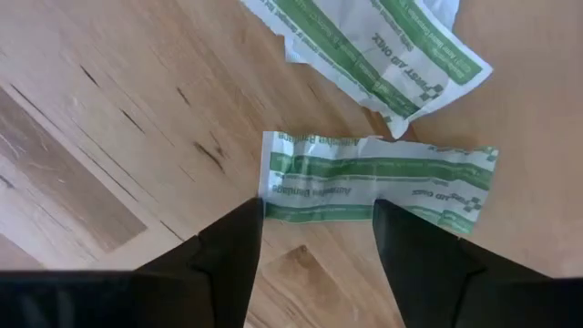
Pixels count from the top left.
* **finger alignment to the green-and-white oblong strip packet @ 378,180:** 2 centimeters to the right, then 1 centimeter up.
